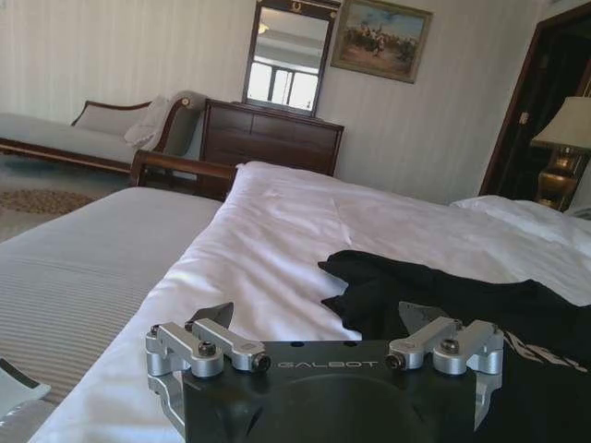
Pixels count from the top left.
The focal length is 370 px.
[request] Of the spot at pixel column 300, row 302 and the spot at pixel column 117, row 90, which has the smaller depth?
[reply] spot at pixel column 300, row 302
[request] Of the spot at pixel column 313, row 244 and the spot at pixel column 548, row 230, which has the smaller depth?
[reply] spot at pixel column 313, row 244
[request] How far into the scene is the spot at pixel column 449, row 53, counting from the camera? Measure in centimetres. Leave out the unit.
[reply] 332
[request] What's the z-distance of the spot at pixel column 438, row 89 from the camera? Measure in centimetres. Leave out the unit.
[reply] 340
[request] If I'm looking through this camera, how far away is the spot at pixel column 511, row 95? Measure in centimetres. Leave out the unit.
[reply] 343
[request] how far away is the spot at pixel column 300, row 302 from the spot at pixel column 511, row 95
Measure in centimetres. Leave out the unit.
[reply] 381
